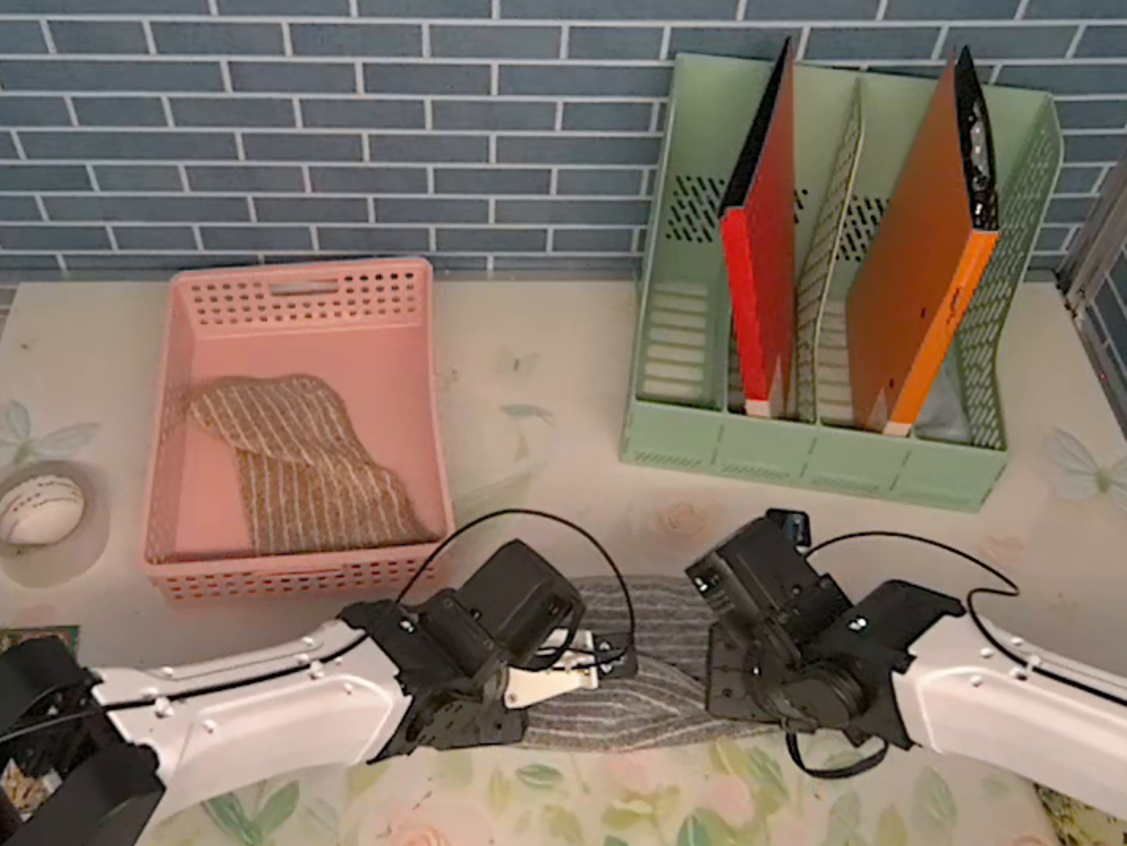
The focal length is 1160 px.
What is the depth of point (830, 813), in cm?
87.5
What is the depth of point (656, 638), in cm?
96.0
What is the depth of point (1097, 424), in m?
1.132
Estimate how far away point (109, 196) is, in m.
1.185
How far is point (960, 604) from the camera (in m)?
0.625
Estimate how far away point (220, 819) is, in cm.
87.5
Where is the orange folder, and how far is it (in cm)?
(927, 258), 84.8 cm
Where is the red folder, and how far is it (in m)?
(764, 228), 0.889 m
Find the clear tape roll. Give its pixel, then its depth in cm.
(45, 517), 103.7 cm
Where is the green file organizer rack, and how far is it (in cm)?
(683, 410), 102.8 cm
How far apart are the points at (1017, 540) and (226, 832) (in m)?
0.717
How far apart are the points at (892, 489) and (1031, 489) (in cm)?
14.7
